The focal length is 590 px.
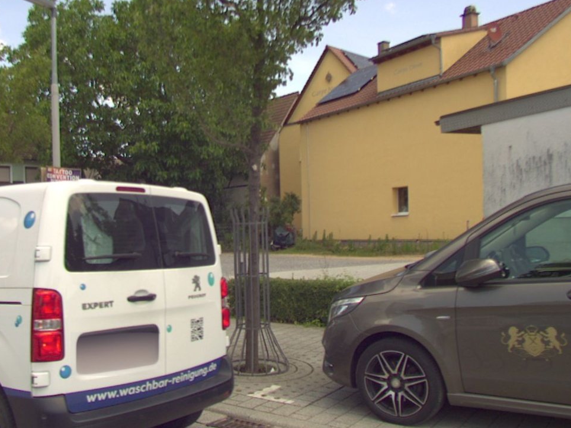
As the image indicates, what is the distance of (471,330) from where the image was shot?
4.72 m

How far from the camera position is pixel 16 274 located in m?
3.21

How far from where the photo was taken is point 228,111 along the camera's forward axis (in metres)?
7.13

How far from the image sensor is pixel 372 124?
28.2m

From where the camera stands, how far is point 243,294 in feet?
11.1

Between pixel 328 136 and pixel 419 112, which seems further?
pixel 328 136

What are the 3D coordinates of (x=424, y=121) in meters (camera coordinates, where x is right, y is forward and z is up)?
(5.54, 25.94, 3.67)

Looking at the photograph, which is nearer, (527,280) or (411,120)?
(527,280)

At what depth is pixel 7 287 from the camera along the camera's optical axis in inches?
126

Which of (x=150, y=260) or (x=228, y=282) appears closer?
(x=150, y=260)

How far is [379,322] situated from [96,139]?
2618 cm

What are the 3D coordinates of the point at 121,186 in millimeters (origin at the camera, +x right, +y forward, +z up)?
(-844, 2965, 144)

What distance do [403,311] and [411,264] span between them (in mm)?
615

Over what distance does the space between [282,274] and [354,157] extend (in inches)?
1001

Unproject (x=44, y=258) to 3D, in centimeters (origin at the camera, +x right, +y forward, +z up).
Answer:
(-133, 309, -24)

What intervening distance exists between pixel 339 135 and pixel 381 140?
2.69 meters

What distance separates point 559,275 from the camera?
4452 millimetres

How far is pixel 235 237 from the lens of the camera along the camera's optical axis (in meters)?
3.48

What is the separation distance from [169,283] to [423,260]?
8.67 feet

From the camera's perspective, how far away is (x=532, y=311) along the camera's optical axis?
449 centimetres

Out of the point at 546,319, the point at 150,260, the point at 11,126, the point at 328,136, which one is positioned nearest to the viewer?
the point at 150,260

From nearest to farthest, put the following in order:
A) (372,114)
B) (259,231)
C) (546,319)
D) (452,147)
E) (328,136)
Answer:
(259,231), (546,319), (452,147), (372,114), (328,136)

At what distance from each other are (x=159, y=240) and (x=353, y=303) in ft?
8.83
